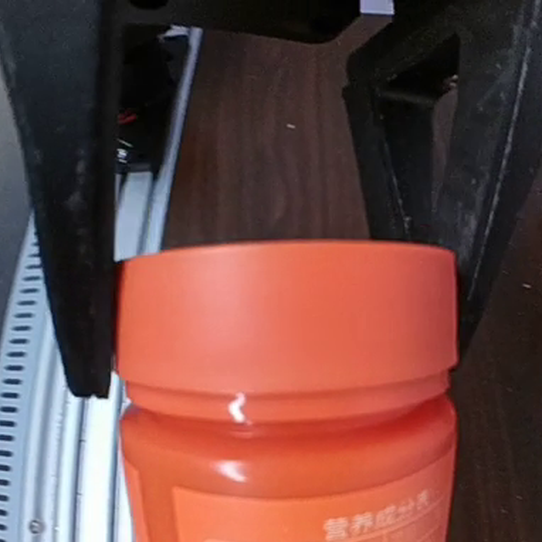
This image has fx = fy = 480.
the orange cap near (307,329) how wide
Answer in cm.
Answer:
Somewhere near 1.9 centimeters.
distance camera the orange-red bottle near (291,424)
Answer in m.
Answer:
0.052 meters or so.
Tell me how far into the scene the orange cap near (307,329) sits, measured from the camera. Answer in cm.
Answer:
Somewhere near 5.1 centimeters.
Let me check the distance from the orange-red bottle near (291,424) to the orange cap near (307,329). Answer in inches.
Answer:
approx 0.4 inches
